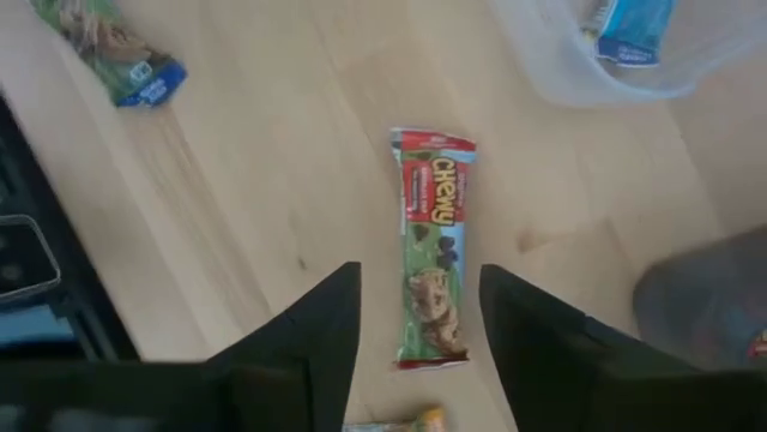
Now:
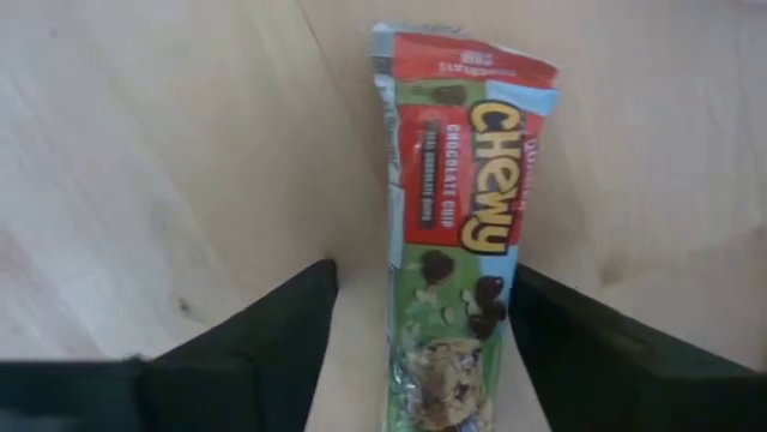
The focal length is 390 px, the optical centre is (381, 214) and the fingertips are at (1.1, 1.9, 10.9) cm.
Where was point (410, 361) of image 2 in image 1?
[411, 282]
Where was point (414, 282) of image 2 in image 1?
[411, 240]
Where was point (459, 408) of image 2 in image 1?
[438, 309]
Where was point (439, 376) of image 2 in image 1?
[425, 289]
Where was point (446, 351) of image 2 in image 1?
[429, 275]
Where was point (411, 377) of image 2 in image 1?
[413, 290]
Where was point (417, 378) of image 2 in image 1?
[415, 291]
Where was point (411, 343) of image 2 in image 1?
[411, 272]
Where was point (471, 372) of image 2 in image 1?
[442, 288]
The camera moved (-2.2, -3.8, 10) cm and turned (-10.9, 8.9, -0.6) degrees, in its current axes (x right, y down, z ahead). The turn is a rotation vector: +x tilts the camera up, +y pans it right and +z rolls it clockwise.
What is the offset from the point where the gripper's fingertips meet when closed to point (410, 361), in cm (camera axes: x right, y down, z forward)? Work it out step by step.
In image 1: (411, 282)
Lens distortion: small
Without the rotation = (411, 282) rotated by (10.9, -8.9, 0.6) degrees = (350, 207)
Disparity in y = 207 - 361 = -154 px
Pixels from centre = 207 - 214 = -7 px
Depth = (focal length * move down - pixels from centre * move ahead) / disparity = (390 * (-3.8) - (-7) * 10) / (-154) = (-1482 - (-70)) / (-154) = -1412 / (-154) = 9.2 cm
Right of the camera = (x - centre x) * depth / focal length = (410 - 381) * 9.2 / 390 = 0.7 cm
Down from the camera = (y - centre y) * depth / focal length = (361 - 214) * 9.2 / 390 = 3.5 cm
From the fingertips = (right, down, depth) - fingertips = (0.7, 3.5, 9.2) - (1.1, 1.9, 10.9) = (-0.4, 1.6, -1.7) cm
Between the fingers? yes
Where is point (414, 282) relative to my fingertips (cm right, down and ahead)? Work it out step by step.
In image 1: (411, 240)
Lens distortion: small
Without the rotation = (411, 240) rotated by (10.9, -8.9, 0.6) degrees = (350, 165)
Disparity in y = 165 - 282 = -117 px
Pixels from centre = 165 - 214 = -49 px
Depth = (focal length * move down - pixels from centre * move ahead) / disparity = (390 * (-3.8) - (-49) * 10) / (-117) = (-1482 - (-490)) / (-117) = -992 / (-117) = 8.5 cm
Right of the camera = (x - centre x) * depth / focal length = (414 - 381) * 8.5 / 390 = 0.7 cm
Down from the camera = (y - centre y) * depth / focal length = (282 - 214) * 8.5 / 390 = 1.5 cm
From the fingertips = (right, down, depth) - fingertips = (0.7, 1.5, 8.5) - (1.1, 1.9, 10.9) = (-0.4, -0.4, -2.4) cm
Between the fingers? maybe
